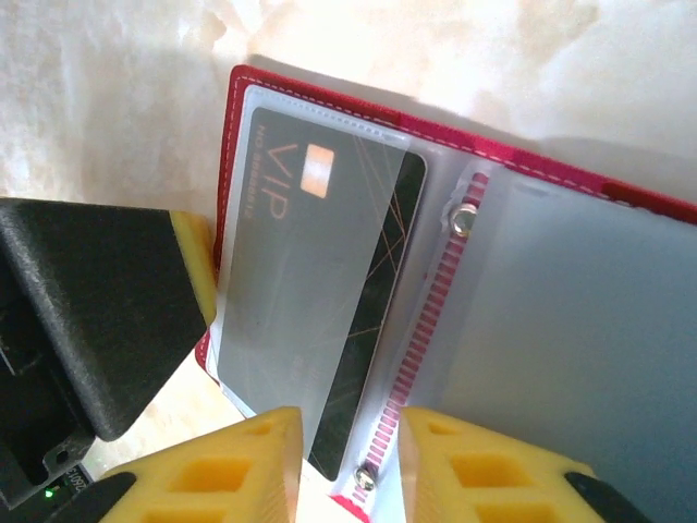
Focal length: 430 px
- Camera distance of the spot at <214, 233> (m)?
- 0.144 m
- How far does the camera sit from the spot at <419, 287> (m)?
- 0.092 m
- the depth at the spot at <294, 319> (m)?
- 0.108 m
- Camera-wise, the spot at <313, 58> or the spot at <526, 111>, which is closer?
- The spot at <526, 111>
